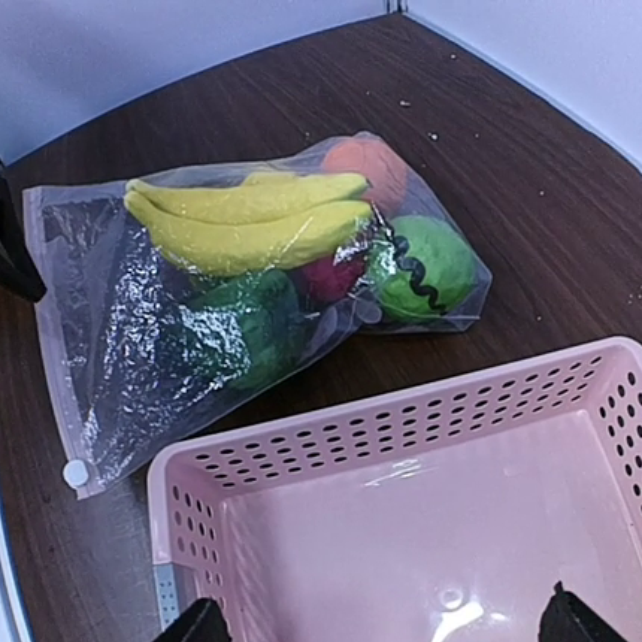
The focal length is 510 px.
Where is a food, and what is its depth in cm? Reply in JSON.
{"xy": [421, 272], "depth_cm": 33.1}
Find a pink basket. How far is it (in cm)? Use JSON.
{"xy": [381, 544], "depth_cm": 30.5}
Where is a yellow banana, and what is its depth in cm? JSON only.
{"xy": [215, 250], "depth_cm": 31.3}
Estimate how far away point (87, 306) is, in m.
0.289
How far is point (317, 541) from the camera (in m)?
0.307
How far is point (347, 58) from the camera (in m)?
0.630
